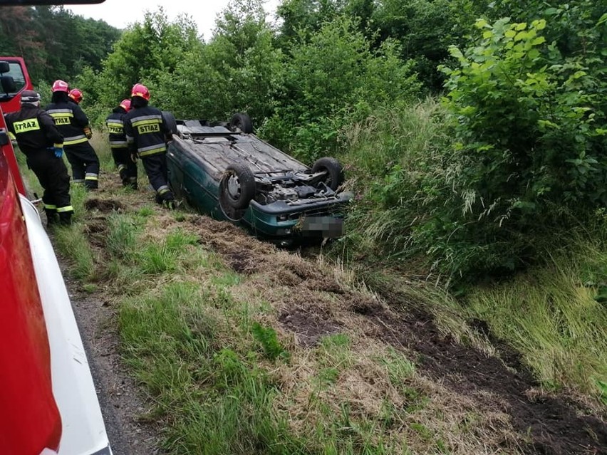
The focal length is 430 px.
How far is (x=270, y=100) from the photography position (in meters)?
8.05

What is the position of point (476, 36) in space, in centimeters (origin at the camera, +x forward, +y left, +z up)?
(421, -171, 189)

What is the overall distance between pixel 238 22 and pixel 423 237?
6594 millimetres

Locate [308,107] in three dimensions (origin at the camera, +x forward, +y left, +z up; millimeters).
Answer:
(7656, -96, 2149)

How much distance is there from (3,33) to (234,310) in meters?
40.2

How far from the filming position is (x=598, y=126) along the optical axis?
333 cm

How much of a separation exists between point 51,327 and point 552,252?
135 inches

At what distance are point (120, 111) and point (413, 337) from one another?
7004mm

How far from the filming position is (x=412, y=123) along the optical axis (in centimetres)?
573

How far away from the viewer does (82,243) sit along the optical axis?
4.12 meters

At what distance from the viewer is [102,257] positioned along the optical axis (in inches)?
154

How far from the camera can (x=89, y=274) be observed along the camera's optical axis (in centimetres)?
361

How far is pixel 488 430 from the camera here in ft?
6.42

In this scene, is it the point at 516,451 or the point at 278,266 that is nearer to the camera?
the point at 516,451

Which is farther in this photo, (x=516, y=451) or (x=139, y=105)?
(x=139, y=105)

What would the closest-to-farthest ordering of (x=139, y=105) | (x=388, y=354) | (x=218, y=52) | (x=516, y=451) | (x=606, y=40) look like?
(x=516, y=451) → (x=388, y=354) → (x=606, y=40) → (x=139, y=105) → (x=218, y=52)

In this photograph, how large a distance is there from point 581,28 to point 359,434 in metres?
3.57

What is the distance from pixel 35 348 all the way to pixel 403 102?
6142 millimetres

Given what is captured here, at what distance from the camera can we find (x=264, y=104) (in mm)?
8055

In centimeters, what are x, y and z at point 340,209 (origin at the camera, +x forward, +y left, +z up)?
(500, -44, 21)

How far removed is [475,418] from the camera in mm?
2018

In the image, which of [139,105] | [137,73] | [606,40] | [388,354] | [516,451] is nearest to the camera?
[516,451]

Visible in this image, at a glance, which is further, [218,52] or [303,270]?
[218,52]
